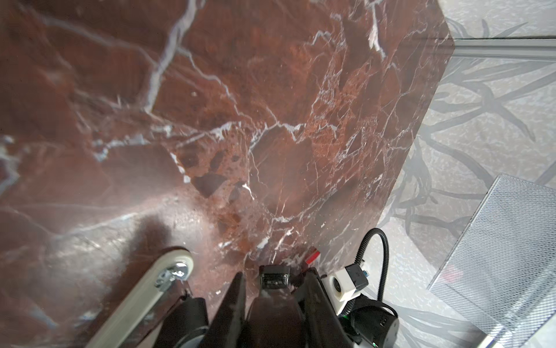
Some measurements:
- true distance the spot at 487,28 to the spot at 209,254: 0.723 m
- the spot at 285,237 / the spot at 465,83 distance: 0.649 m
- the spot at 56,148 depth from viewpoint: 0.105 m
- depth reading for the spot at 372,132: 0.367 m
- true distance the spot at 56,148 to the spot at 372,132: 0.401 m
- the spot at 465,83 depth: 0.540 m
